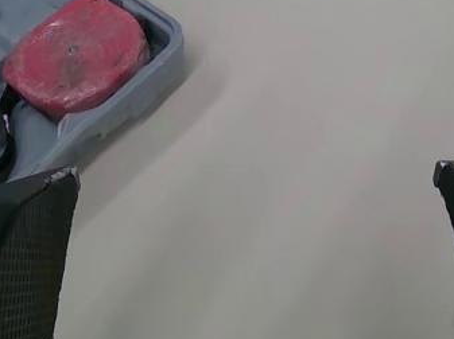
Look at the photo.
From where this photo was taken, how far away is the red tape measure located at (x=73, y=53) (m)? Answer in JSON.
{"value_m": 0.220}
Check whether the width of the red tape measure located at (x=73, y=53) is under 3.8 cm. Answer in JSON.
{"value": false}
